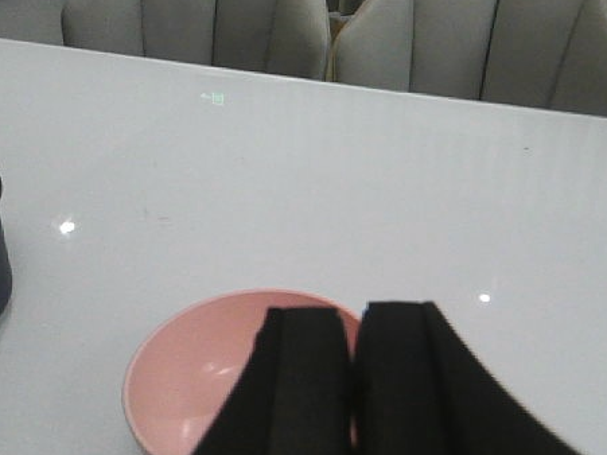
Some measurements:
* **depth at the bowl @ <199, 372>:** 373 millimeters
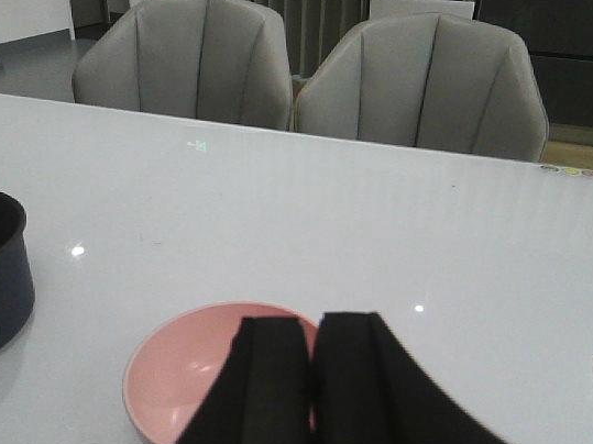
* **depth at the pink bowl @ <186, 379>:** 362 millimeters
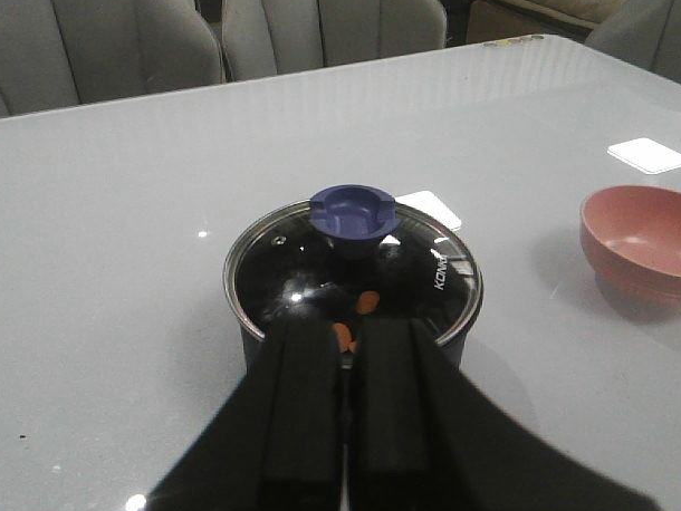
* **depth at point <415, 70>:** 933 millimeters
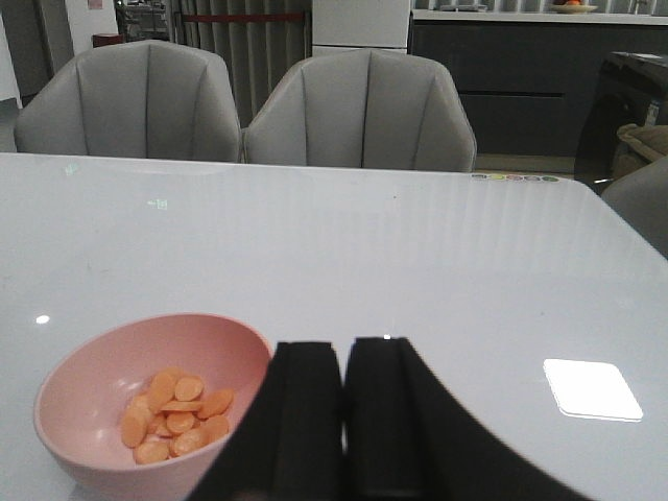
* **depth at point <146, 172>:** 881 millimeters
